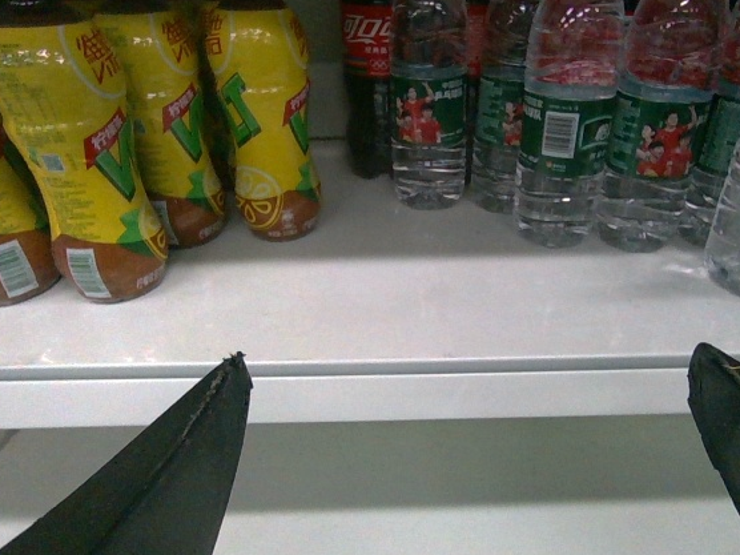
**Before grasping the yellow label seen at x=55, y=80, does the gripper need to go left? Write 1 for yes and 0 for no.**
1

**Along the approach direction, how far must the gripper still advance to reach the yellow label seen at x=55, y=80, in centimeters?**
21.2

**Using the camera on the wrist, should the hand be nudged up or down to point right at the yellow label seen at x=55, y=80?**
up

